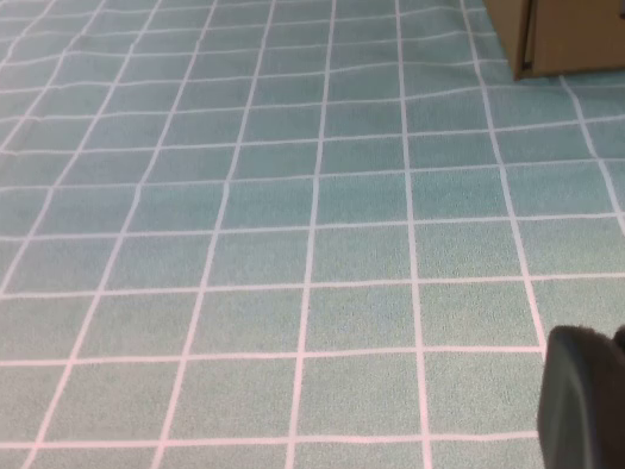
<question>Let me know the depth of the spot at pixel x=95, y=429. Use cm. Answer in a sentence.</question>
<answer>In this image, the depth of the spot at pixel x=95, y=429 is roughly 26.4 centimeters.</answer>
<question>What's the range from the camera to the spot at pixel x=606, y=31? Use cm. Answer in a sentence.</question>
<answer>In this image, the depth of the spot at pixel x=606, y=31 is roughly 38.4 centimeters.</answer>
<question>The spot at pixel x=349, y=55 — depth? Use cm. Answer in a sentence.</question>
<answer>The range from the camera to the spot at pixel x=349, y=55 is 45.8 centimeters.</answer>
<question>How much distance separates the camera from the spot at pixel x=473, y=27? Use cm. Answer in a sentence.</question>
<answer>From the viewpoint of this photo, the spot at pixel x=473, y=27 is 46.6 centimeters away.</answer>
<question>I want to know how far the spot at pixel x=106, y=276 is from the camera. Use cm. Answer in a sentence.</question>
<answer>From the viewpoint of this photo, the spot at pixel x=106, y=276 is 32.5 centimeters away.</answer>
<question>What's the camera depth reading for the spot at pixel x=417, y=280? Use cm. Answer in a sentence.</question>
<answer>The camera sees the spot at pixel x=417, y=280 at a depth of 30.4 centimeters.</answer>
